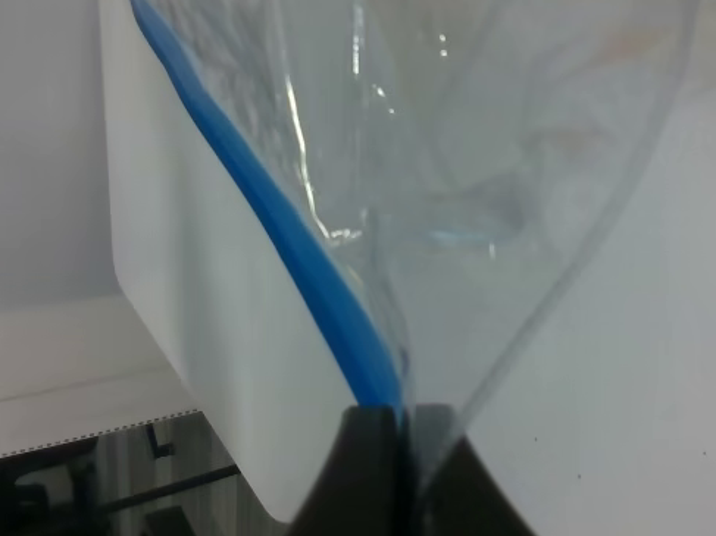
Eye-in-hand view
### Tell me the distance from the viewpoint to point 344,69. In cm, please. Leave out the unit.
38

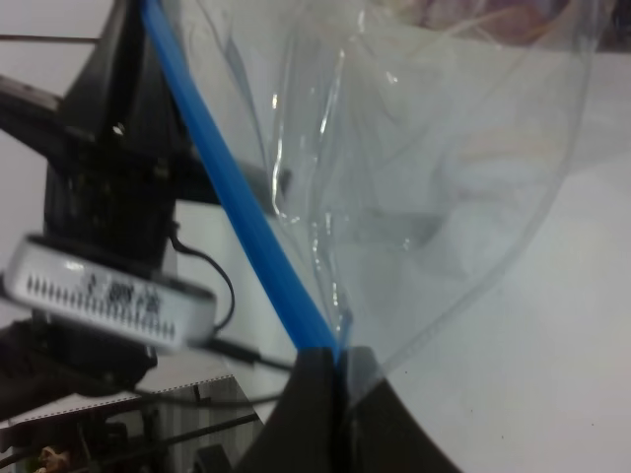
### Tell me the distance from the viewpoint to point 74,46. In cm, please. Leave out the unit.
64

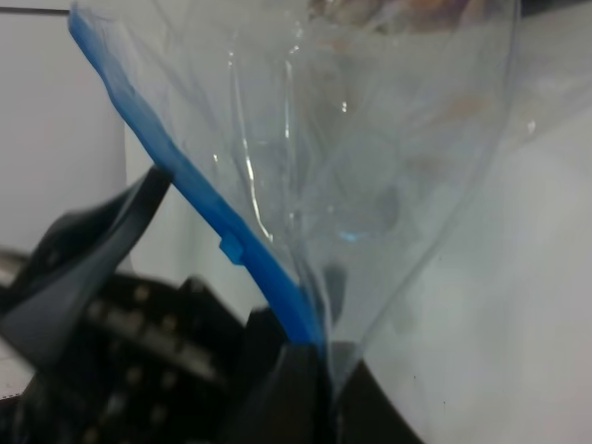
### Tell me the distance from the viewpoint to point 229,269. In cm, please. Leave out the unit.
48

